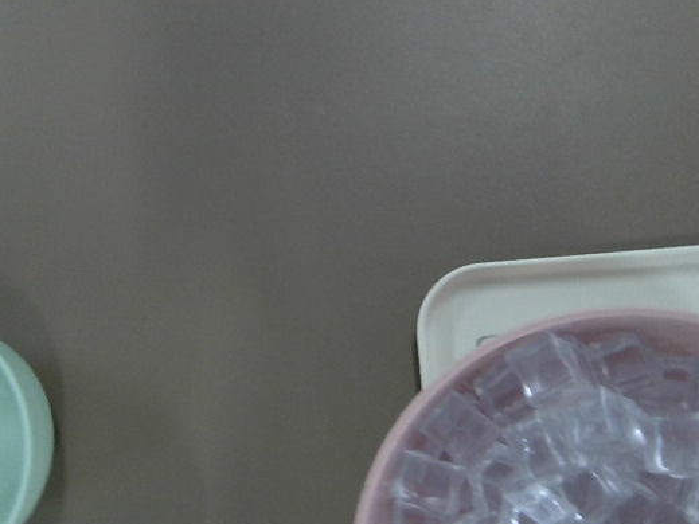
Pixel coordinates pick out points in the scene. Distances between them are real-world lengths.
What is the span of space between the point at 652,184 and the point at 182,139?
0.26m

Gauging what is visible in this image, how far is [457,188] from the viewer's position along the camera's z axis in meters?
0.34

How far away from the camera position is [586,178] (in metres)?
0.33

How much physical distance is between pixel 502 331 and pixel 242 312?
13.9cm

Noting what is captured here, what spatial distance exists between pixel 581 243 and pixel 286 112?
17.5 cm

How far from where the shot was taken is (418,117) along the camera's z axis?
343 millimetres

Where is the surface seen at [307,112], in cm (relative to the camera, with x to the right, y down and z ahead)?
(-2.4, -8.5, 35.2)

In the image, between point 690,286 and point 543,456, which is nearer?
point 543,456

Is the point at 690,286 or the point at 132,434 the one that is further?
the point at 132,434

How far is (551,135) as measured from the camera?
333 millimetres

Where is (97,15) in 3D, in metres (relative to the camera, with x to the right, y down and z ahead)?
(-0.156, -0.153, 0.376)

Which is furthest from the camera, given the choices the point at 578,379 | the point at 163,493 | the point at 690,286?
the point at 163,493

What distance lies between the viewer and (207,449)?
1.106ft

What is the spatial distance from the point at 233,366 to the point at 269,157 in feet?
0.39

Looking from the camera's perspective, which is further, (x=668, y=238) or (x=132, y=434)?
(x=132, y=434)

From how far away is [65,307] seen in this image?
0.36 meters

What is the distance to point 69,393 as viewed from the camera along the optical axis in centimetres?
35.1

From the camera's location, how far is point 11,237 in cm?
36.7

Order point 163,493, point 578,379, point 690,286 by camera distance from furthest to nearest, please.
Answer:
point 163,493 → point 690,286 → point 578,379

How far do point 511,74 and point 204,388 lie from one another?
24.0 centimetres

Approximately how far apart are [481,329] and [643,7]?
19.2 cm

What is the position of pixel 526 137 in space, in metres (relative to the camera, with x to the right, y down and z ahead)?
(0.094, -0.066, 0.334)

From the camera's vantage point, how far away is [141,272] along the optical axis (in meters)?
0.35
